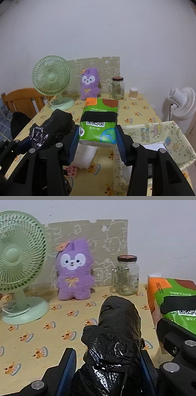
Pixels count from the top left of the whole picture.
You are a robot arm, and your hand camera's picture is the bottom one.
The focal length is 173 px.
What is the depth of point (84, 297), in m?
0.605
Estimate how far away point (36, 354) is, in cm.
35.8
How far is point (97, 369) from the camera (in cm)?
8.5
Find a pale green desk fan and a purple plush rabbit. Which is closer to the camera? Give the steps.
Pale green desk fan: at (10, 260), depth ≈ 35.5 cm
Purple plush rabbit: at (73, 270), depth ≈ 57.5 cm
Compare the depths: 35.5 < 57.5
Closer: pale green desk fan
